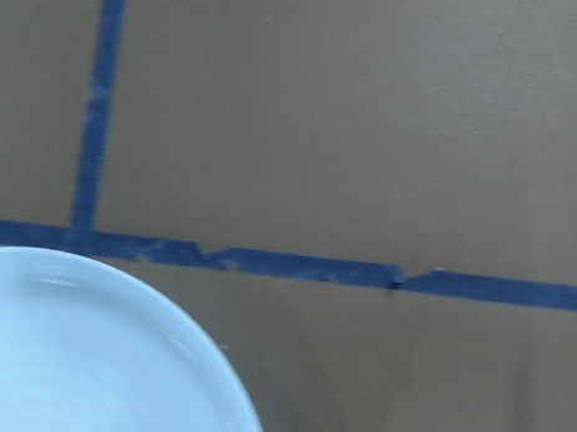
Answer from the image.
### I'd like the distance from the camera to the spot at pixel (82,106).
~24.2 cm.

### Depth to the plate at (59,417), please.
~21.8 cm.

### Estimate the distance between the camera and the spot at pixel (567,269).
~21.9 cm.

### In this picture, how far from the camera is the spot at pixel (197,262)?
~22.7 cm.

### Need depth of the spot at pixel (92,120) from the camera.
~24.0 cm.

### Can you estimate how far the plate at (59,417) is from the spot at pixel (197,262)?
~7.7 cm.

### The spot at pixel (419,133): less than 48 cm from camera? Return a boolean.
True

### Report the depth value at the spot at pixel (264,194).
~23.1 cm.

